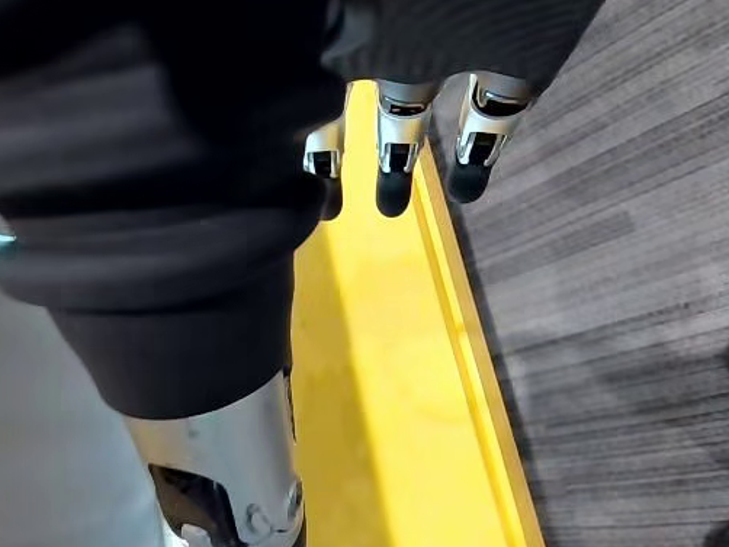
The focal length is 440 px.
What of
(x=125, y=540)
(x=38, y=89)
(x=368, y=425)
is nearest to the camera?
(x=38, y=89)

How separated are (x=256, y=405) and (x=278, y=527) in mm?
31

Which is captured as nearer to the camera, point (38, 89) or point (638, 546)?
point (38, 89)

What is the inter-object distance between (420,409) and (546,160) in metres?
0.408

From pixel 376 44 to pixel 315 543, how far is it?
0.592 m

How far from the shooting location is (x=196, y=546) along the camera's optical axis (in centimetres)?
7.3

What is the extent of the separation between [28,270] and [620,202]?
673 mm

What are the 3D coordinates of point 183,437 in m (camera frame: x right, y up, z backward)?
(-0.026, -0.024, -0.060)

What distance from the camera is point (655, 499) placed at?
53.6cm

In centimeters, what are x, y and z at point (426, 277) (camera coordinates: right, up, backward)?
(6.9, -0.6, -50.2)

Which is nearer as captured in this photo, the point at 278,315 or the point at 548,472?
the point at 278,315

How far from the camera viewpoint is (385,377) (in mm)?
507

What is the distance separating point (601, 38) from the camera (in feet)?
2.112

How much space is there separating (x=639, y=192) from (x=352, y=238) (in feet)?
1.206

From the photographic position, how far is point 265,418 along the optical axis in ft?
0.211

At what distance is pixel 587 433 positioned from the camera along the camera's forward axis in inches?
23.01

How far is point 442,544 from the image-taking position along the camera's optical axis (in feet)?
1.447

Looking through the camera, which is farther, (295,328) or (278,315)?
(295,328)

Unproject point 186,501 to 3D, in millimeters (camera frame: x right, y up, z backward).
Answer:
(-30, -38, -68)

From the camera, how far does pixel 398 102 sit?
13.9 centimetres

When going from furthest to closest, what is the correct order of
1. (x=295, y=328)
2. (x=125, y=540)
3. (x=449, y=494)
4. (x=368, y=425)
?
(x=125, y=540) → (x=295, y=328) → (x=368, y=425) → (x=449, y=494)

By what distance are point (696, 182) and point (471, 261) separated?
0.923 ft

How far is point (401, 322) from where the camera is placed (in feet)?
1.668
